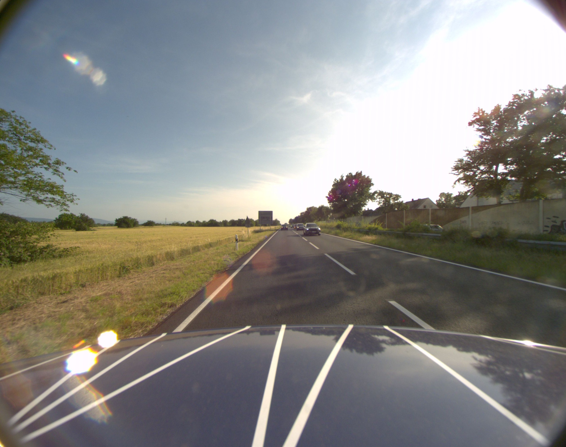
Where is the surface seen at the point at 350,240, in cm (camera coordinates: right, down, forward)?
(572, 130, 1721)

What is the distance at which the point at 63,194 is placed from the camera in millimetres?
9671

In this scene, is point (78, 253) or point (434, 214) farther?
point (434, 214)

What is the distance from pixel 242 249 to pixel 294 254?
412 cm

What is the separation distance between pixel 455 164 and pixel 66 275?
36.7 metres

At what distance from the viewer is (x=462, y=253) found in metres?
7.83

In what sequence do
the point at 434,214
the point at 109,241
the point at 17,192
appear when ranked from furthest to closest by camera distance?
the point at 434,214 > the point at 109,241 > the point at 17,192

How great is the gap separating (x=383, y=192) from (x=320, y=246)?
38.3m

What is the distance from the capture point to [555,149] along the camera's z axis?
65.0 feet

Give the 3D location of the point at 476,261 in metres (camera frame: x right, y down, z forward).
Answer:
(6.73, 1.25, 6.94)

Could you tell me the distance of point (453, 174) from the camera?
26.3m

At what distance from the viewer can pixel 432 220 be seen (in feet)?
91.9

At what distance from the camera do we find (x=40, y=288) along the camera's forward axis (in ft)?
18.3

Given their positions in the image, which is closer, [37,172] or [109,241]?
[37,172]

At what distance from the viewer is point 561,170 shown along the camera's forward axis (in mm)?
20374

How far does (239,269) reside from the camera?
759 cm

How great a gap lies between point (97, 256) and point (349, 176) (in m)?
69.2

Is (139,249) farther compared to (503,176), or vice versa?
(503,176)

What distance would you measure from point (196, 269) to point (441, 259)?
9771mm

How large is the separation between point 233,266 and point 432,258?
27.4 feet

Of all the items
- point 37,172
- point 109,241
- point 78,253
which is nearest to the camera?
point 37,172

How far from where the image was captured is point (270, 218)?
49.2 meters

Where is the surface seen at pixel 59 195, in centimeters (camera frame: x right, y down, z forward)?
(-1032, -141, 915)
